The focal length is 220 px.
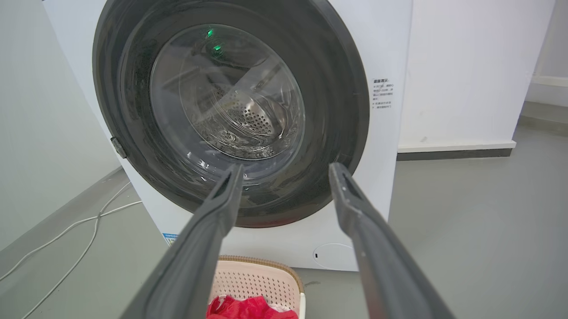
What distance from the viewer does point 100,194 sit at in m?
1.218

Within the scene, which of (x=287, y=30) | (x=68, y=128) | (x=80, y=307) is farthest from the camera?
(x=68, y=128)

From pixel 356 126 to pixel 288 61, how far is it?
141mm

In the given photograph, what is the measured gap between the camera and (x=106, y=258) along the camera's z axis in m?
0.805

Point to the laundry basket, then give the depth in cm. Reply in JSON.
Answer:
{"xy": [255, 277], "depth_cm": 54.1}

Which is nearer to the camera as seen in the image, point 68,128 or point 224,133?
point 224,133

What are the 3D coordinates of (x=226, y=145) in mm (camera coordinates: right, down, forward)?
(-127, -25, 501)

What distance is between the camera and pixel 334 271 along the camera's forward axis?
0.622 metres

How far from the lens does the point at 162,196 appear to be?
56.1 centimetres

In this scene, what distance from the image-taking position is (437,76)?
2.773 ft

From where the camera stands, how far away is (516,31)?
724 millimetres

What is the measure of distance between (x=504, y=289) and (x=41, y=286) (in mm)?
1416

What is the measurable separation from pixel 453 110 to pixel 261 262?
96.1 cm

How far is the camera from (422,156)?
102.3cm

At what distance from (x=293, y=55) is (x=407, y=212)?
2.336 ft

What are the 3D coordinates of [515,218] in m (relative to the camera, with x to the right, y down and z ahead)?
(0.743, 0.198, 0.663)

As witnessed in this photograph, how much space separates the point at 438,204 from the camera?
0.778 meters

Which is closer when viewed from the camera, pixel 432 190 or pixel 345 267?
pixel 345 267
